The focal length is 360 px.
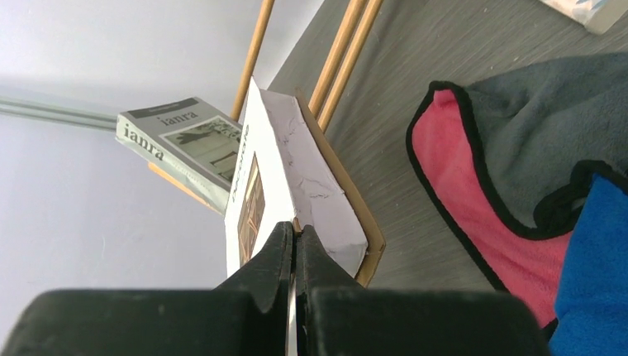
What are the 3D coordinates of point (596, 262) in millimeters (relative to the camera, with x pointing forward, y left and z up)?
(203, -159, -47)

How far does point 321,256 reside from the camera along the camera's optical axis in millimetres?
105

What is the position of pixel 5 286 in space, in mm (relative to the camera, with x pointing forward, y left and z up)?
(649, 590, -208)

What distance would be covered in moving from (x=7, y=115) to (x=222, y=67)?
1.625 ft

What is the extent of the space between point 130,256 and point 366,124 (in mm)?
624

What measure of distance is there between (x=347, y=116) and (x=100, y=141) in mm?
661

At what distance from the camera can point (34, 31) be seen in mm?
642

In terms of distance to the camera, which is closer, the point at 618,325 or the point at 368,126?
the point at 618,325

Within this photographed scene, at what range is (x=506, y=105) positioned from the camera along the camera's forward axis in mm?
287

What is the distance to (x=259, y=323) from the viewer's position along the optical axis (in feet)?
0.14

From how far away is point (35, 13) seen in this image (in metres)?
0.61

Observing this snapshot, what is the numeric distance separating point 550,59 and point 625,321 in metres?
0.19

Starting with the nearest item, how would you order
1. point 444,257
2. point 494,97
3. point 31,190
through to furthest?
point 494,97, point 444,257, point 31,190

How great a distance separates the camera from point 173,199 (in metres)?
0.89

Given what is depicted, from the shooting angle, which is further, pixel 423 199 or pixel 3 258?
pixel 3 258

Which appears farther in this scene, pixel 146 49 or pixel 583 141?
pixel 146 49

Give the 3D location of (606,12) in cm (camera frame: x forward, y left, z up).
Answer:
(23.6, -18.7, 10.5)

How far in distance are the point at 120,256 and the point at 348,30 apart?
671 millimetres

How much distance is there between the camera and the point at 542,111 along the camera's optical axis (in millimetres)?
258

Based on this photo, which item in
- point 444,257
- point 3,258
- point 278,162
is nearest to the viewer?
point 278,162

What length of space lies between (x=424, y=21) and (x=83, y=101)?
2.574 feet

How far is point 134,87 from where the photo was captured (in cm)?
79.7

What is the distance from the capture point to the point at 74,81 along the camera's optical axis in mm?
760
